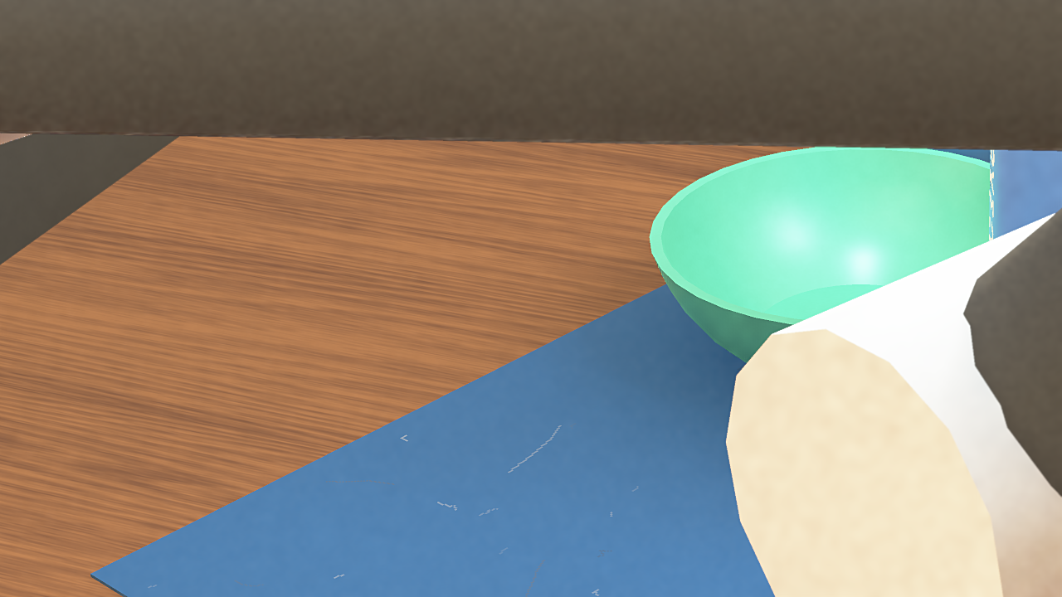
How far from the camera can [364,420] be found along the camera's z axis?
73.3cm

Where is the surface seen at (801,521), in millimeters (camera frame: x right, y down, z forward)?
(43, 35, 452)

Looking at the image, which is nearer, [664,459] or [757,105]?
[757,105]

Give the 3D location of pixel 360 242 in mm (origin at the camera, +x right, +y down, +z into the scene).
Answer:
(-49, -16, 827)

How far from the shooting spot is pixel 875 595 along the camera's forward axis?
44.2 cm

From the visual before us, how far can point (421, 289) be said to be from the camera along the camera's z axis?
0.797m

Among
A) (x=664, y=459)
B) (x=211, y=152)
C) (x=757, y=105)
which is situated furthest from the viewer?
(x=211, y=152)

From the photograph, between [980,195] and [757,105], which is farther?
[980,195]

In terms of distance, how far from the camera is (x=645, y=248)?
0.812 m

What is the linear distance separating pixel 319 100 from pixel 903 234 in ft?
1.120

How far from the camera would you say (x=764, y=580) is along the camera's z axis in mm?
654

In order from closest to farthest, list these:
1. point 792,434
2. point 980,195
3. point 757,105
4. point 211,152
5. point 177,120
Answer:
point 757,105 → point 792,434 → point 177,120 → point 980,195 → point 211,152

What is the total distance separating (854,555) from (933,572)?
0.018 m

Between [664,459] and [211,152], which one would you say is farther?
[211,152]

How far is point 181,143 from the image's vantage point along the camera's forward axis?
898mm

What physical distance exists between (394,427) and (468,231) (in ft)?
0.378

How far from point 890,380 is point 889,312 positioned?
16 millimetres

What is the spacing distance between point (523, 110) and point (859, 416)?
69 mm

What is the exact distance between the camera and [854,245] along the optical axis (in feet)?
2.551

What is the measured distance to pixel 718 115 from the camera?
410 mm

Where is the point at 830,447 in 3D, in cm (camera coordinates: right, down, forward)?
(4.6, 2.3, 43.9)

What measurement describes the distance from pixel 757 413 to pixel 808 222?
33.1cm

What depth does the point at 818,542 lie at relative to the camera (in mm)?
450
